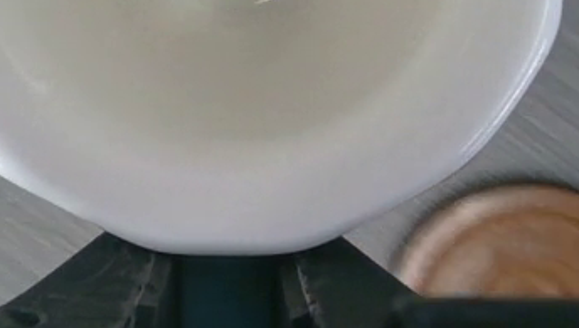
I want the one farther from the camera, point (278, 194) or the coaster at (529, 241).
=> the coaster at (529, 241)
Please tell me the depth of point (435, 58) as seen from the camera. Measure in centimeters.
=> approximately 9.2cm
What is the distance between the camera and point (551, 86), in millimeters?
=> approximately 294mm
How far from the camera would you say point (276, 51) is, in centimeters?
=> approximately 10.5cm
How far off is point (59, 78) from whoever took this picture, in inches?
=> approximately 3.7in
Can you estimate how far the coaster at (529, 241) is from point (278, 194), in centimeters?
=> approximately 23.1cm
